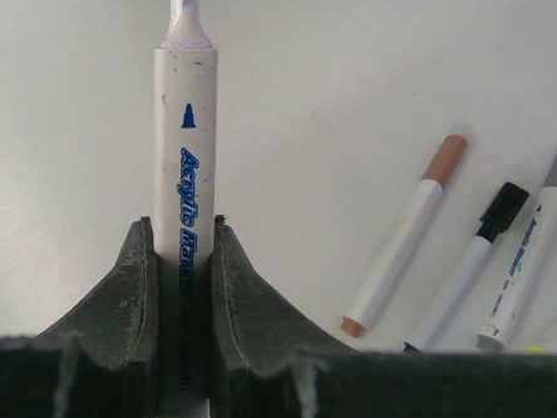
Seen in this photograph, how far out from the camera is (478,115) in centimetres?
32.5

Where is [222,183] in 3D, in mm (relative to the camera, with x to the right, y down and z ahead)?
(-33, -15, 320)

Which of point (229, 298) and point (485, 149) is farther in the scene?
point (485, 149)

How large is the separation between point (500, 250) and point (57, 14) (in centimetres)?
31.6

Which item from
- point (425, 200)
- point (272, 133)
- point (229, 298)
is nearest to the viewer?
point (229, 298)

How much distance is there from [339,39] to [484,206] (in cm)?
12.9

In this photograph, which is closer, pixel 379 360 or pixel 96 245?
pixel 379 360

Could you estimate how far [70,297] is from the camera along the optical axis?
0.304 meters

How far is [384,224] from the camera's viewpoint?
0.310 m

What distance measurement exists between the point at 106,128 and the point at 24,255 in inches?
3.68

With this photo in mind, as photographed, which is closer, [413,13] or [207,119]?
[207,119]

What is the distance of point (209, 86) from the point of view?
0.345 feet

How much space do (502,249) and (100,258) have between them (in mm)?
218

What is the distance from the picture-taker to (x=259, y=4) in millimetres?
352

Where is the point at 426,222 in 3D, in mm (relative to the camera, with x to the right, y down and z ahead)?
(77, 7, 305)

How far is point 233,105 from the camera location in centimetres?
33.3

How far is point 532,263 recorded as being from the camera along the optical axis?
29.2cm

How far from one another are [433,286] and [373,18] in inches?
6.53

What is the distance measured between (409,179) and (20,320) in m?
0.236

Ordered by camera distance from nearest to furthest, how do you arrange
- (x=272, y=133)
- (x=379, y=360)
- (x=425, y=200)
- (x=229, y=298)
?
(x=379, y=360) < (x=229, y=298) < (x=425, y=200) < (x=272, y=133)

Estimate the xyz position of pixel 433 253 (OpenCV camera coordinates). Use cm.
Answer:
(8.0, 2.3, 30.5)

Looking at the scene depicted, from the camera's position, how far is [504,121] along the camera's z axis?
1.060 feet

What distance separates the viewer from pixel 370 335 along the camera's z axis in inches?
11.58
